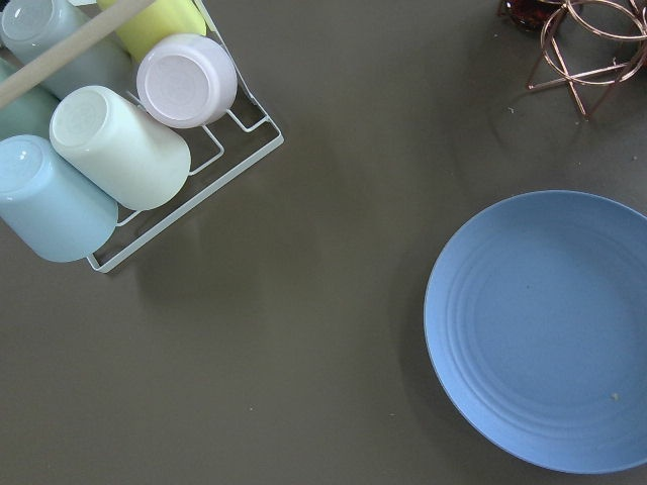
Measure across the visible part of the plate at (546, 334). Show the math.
Real span ~ 22.1 cm
Edges: (535, 192), (535, 464)
Span in pixels = 464 - 192 = 272 px
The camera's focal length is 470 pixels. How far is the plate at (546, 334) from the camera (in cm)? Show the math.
Distance from the camera = focal length * real span / span in pixels = 470 * 22.1 / 272 = 38.2 cm
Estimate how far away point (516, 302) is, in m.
0.410
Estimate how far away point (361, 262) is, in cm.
44.2
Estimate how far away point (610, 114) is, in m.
0.445
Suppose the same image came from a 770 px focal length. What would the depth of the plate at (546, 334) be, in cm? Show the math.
Distance from the camera = focal length * real span / span in pixels = 770 * 22.1 / 272 = 62.6 cm
